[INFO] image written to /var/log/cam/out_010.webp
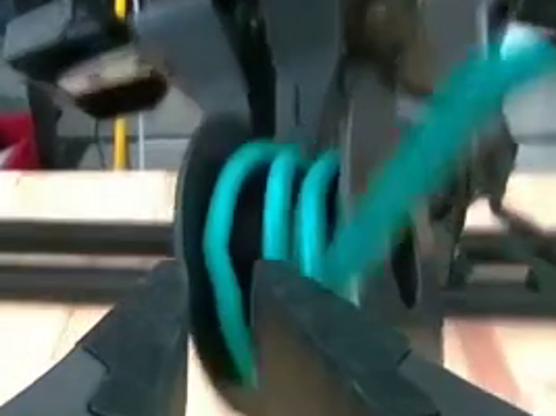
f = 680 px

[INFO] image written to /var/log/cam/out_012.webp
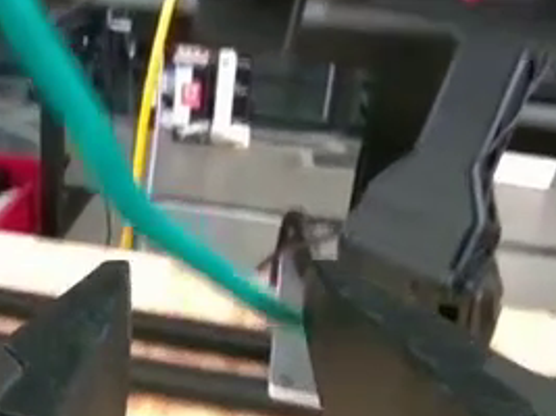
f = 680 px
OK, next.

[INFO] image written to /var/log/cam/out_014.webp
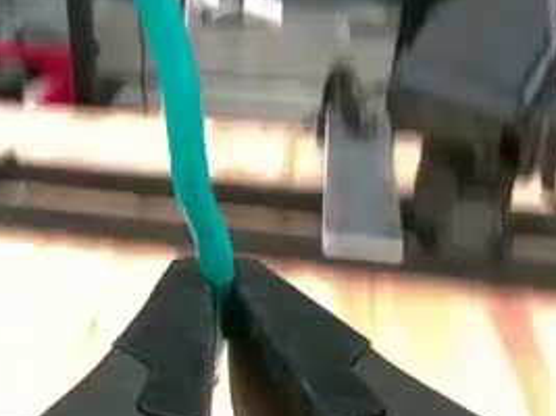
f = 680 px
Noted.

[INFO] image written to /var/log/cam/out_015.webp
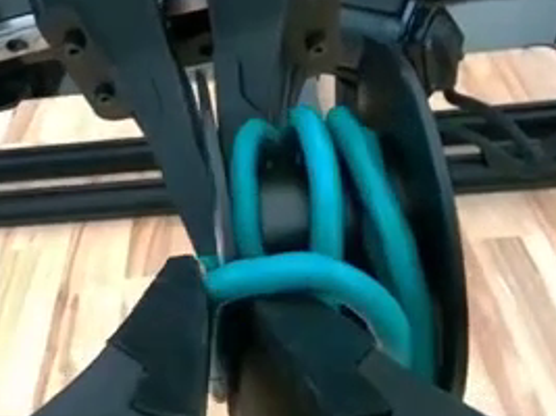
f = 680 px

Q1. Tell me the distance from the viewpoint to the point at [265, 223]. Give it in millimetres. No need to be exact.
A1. 108

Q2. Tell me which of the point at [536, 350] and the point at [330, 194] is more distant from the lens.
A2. point at [536, 350]

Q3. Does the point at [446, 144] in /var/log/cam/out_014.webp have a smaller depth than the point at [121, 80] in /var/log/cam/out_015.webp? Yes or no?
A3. No.

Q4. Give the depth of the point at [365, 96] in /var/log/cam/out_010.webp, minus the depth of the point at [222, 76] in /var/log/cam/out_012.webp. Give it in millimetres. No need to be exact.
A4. -2885

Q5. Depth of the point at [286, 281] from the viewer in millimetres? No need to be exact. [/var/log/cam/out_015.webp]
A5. 90

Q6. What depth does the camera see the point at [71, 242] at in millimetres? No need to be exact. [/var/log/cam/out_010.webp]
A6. 460

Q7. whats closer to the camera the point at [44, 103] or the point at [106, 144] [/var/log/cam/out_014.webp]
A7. point at [106, 144]

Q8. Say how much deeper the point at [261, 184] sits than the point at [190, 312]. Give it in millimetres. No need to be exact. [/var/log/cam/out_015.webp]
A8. 30

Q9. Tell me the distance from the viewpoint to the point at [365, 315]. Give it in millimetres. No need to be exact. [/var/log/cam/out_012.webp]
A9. 84

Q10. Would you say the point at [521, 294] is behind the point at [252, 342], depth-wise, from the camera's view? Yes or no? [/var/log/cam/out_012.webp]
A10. Yes.

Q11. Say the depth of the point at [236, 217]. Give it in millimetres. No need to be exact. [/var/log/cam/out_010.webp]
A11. 133

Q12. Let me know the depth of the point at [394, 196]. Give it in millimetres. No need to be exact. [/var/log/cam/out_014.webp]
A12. 494

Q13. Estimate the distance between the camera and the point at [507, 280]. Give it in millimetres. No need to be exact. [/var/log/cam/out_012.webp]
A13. 2311

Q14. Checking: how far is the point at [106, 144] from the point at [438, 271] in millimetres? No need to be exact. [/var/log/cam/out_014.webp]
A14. 283

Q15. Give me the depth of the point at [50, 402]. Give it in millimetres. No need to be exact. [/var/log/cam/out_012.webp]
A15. 59

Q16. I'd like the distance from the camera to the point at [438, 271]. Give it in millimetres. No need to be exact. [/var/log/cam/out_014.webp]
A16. 459

